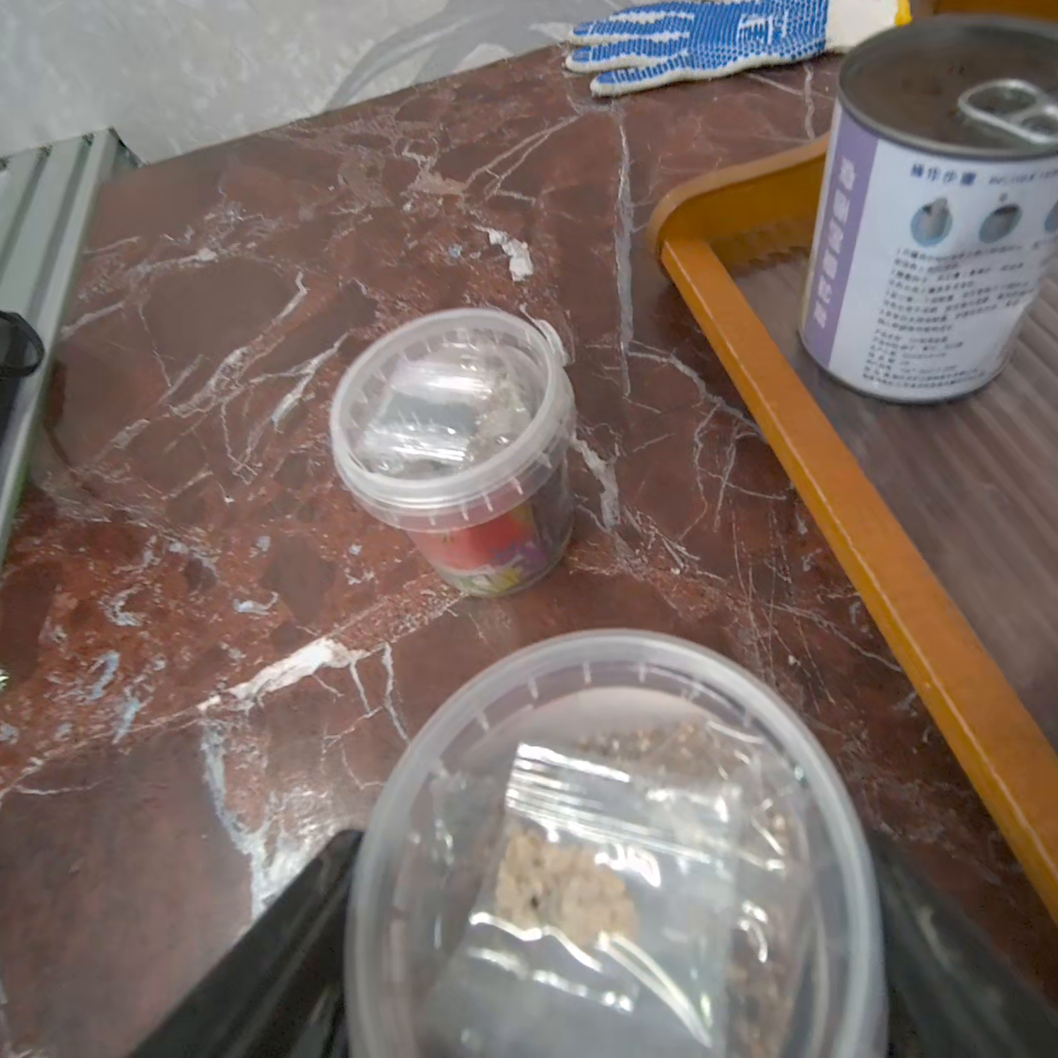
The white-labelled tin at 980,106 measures seven centimetres across.
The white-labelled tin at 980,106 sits seventeen centimetres from the camera.
